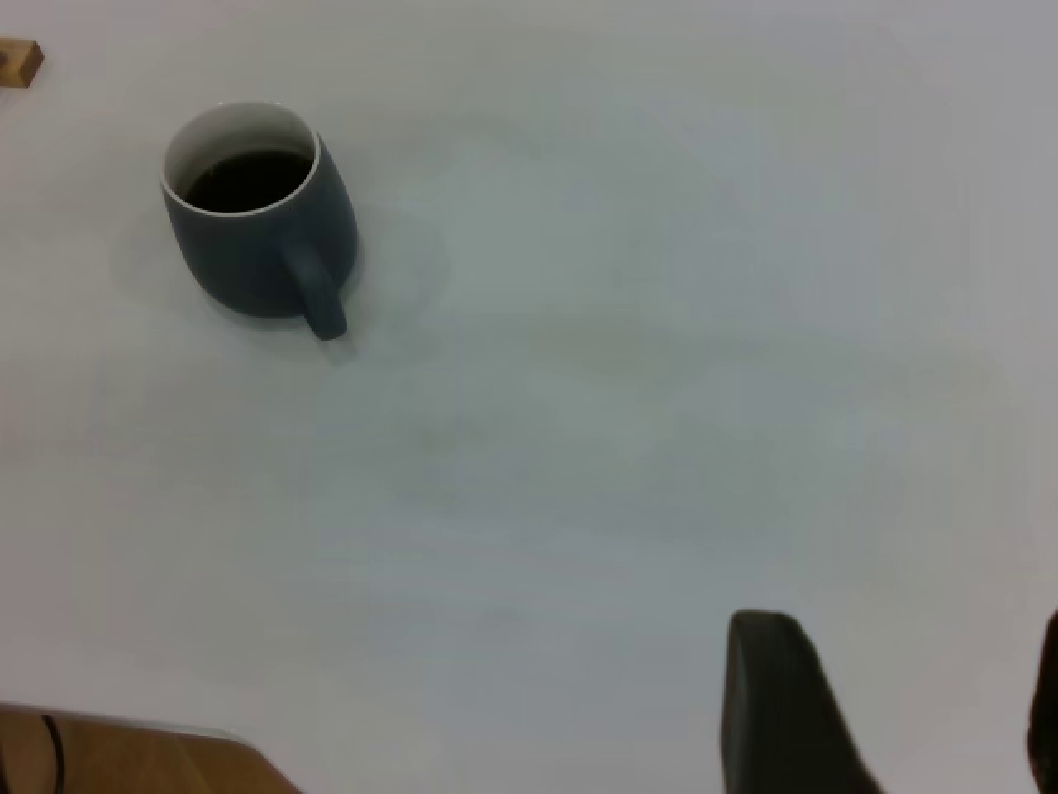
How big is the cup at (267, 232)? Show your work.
Physical size ≈ 11.9 cm
Opposite edges: (221, 104), (298, 315)
Size in the image = sqrt((298 - 221)^2 + (315 - 104)^2) = 225 px
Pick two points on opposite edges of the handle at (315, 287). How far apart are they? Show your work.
Physical size ≈ 5.5 cm
Opposite edges: (298, 244), (335, 337)
Size in the image = sqrt((335 - 298)^2 + (337 - 244)^2) = 100 px
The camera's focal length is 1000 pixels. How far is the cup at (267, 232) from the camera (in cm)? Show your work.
Depth = focal length * physical size / size in the image = 1000 * 11.9 / 225 = 52.9 cm
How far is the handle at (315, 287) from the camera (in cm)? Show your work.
Depth = focal length * physical size / size in the image = 1000 * 5.5 / 100 = 55.0 cm
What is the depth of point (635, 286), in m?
0.581
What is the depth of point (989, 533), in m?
0.506
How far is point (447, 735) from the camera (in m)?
0.458
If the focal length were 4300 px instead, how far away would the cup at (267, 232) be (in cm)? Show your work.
Depth = focal length * physical size / size in the image = 4300 * 11.9 / 225 = 227.4 cm
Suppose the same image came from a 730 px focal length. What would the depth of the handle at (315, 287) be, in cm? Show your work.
Depth = focal length * physical size / size in the image = 730 * 5.5 / 100 = 40.1 cm
